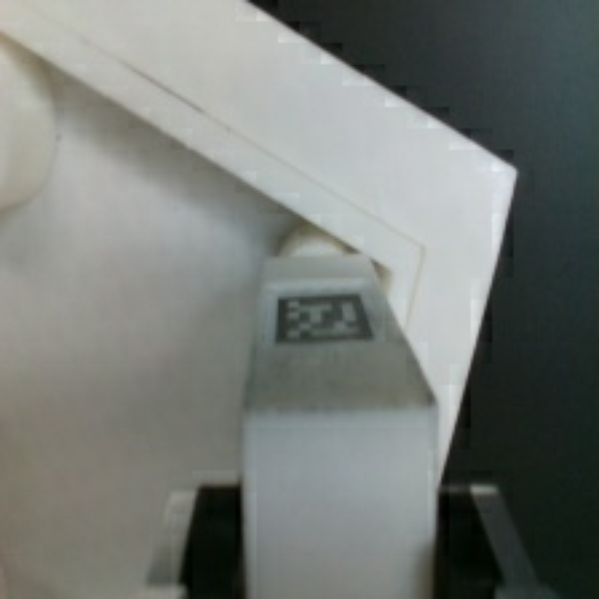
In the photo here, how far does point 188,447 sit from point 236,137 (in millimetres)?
78

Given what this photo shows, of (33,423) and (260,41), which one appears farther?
(33,423)

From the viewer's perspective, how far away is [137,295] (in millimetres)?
159

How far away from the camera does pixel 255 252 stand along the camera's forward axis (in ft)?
0.51

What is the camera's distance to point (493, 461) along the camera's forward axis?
0.538ft

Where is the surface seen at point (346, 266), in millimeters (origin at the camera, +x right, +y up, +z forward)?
(13, 5, 127)

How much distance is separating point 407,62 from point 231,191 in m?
0.07

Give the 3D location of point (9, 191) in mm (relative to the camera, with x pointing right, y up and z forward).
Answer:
(-96, 19, 138)

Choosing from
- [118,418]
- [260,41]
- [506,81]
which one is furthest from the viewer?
[118,418]

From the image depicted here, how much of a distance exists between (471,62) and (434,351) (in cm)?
5.9

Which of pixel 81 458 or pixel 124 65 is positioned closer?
pixel 124 65

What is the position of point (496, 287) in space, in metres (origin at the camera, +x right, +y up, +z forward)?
(0.070, 0.002, 0.155)

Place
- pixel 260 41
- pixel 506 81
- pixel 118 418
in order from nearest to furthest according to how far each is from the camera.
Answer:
pixel 260 41 < pixel 506 81 < pixel 118 418

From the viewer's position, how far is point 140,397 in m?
0.17

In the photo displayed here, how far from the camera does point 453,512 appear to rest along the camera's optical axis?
7.8cm

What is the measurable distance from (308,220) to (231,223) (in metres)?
0.04

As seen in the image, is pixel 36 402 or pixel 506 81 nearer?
pixel 506 81

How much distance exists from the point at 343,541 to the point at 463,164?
3.23 inches

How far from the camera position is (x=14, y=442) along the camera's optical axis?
170 millimetres

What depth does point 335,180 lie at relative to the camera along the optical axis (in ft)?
0.41

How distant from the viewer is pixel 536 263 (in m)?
0.15

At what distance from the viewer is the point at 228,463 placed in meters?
0.17

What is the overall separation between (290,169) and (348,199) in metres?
0.02
